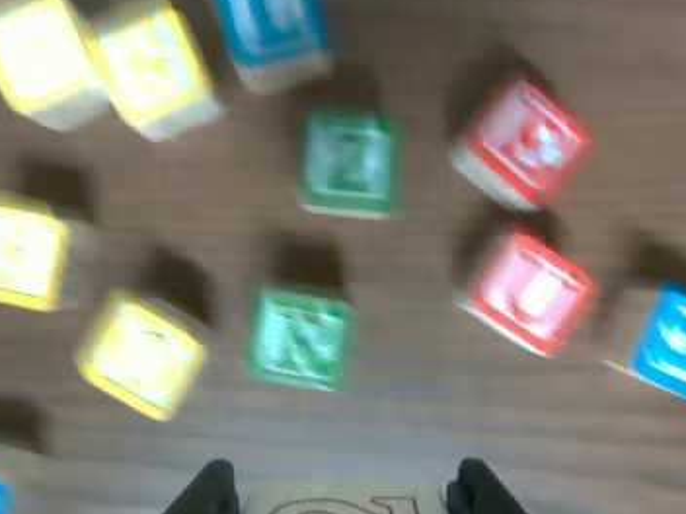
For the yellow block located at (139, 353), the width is 4 cm.
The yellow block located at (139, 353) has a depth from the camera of 20 cm.
